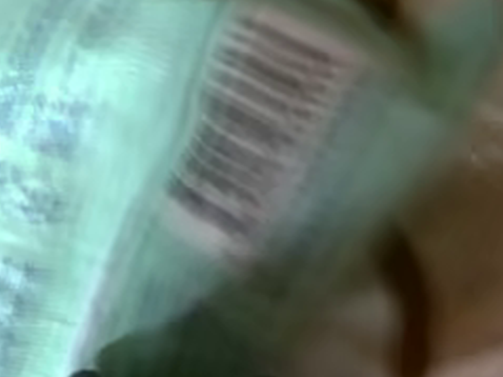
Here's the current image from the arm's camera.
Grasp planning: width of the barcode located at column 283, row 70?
0.6 inches
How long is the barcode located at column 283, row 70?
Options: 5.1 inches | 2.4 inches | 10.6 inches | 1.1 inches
1.1 inches
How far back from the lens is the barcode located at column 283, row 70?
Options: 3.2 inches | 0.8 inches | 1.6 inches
3.2 inches
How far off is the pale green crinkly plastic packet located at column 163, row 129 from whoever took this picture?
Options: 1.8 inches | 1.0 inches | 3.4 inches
3.4 inches
